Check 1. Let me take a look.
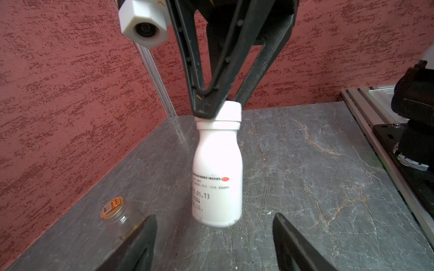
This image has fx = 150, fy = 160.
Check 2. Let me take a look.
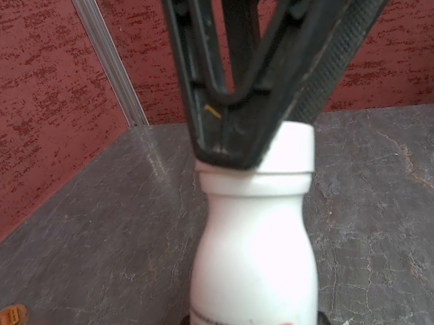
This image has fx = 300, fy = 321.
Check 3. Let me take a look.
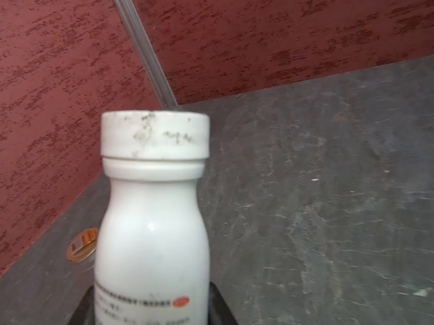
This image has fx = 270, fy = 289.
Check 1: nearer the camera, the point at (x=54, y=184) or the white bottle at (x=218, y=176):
the white bottle at (x=218, y=176)
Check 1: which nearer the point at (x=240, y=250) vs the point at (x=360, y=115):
the point at (x=240, y=250)
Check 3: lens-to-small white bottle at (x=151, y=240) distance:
2.6 inches
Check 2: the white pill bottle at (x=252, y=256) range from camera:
2.7 inches
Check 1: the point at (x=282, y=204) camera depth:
11.0 inches
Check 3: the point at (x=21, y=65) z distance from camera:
17.3 inches
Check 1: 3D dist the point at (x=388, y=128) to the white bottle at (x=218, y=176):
17.3 inches
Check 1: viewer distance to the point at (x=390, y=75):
18.3 inches
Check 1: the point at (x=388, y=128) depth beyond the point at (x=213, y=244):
3.1 inches
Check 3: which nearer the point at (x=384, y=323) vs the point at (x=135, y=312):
the point at (x=135, y=312)
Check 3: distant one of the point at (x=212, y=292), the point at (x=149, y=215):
the point at (x=212, y=292)
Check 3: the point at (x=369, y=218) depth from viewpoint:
11.7 inches
